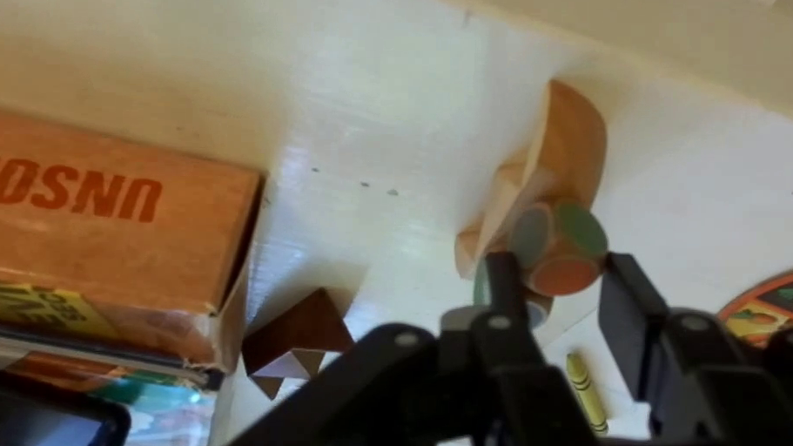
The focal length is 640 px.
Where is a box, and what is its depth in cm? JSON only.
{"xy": [66, 230], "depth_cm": 16.2}
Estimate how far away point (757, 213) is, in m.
0.20
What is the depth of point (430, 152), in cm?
18.8
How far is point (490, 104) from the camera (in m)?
0.17
